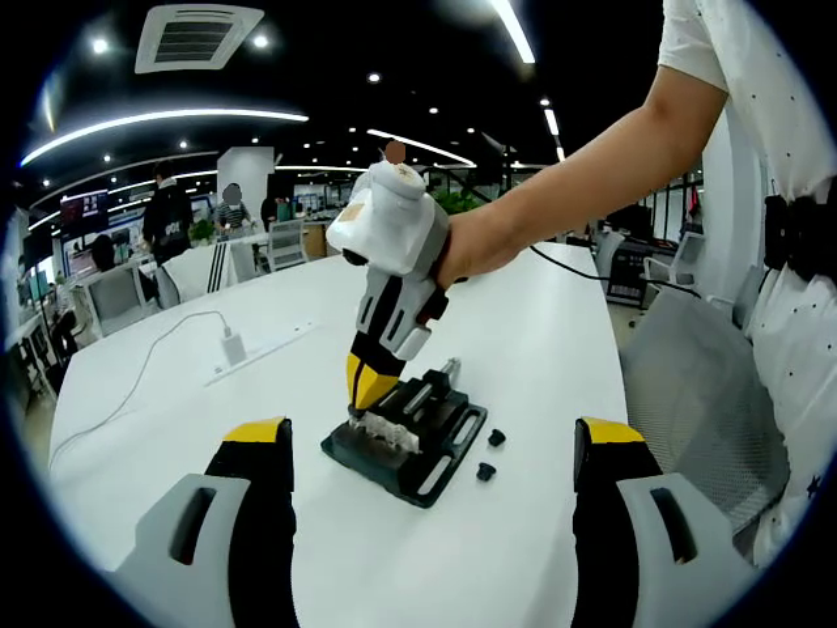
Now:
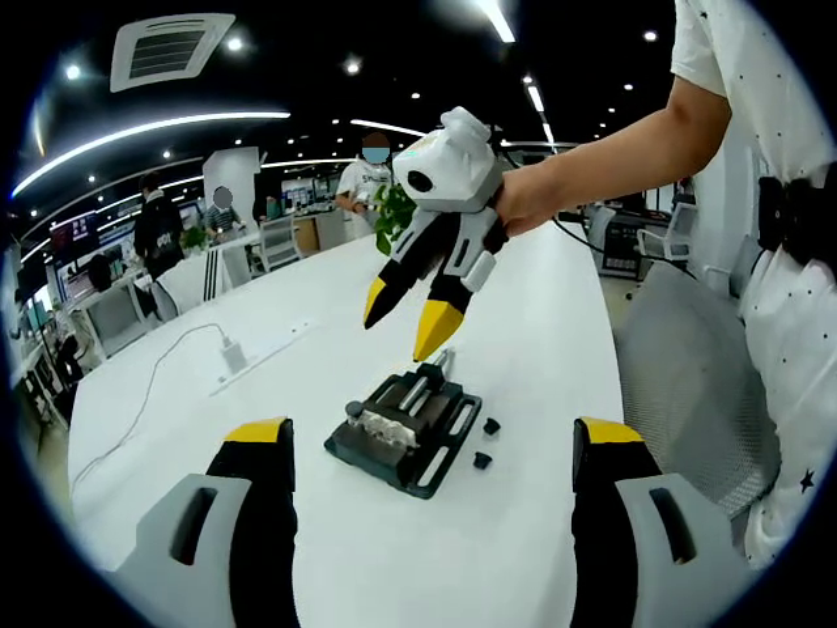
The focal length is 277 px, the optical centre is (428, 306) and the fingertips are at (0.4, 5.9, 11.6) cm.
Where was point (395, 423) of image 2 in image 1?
[399, 426]
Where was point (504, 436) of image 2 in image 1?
[509, 448]
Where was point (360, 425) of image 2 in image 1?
[361, 427]
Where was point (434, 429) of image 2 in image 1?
[438, 437]
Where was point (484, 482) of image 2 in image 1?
[486, 493]
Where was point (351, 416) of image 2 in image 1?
[352, 417]
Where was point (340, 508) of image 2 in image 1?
[334, 511]
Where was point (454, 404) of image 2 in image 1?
[459, 414]
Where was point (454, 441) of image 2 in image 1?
[457, 451]
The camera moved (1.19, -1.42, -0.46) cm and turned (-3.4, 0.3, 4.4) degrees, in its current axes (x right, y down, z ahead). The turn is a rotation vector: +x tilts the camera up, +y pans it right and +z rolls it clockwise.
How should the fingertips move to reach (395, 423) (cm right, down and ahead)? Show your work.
Match in image 1: (399, 426)
Lens distortion: small
With the camera's turn undone = (399, 426) rotated by (3.4, -0.3, -4.4) degrees = (407, 409)
Parallax in y = 409 − 423 = -14 px
Pixels from centre = 409 − 306 = 103 px
Depth = (focal length × move down − pixels from centre × move ahead) / parallax = (277 × (-1.42) − 103 × (-0.46)) / (-14) = (-393.34 − (-47.38)) / (-14) = -345.96 / (-14) = 24.7 cm
Right of the camera ≈ -3.2 cm
Down from the camera ≈ 11.2 cm
Offset = (right, down, depth) − fingertips = (-3.2, 11.2, 24.7) − (0.4, 5.9, 11.6) = (-3.6, 5.3, 13.1) cm
Between the fingers? no
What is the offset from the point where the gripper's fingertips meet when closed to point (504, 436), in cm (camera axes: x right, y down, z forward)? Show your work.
Match in image 1: (509, 448)
Lens distortion: too large to triangulate
Depth ≈ 27.8 cm
Right of the camera ≈ 8.4 cm
Down from the camera ≈ 14.5 cm
Offset = (right, down, depth) − fingertips = (8.4, 14.5, 27.8) − (0.4, 5.9, 11.6) = (8.0, 8.6, 16.2) cm
Between the fingers? no
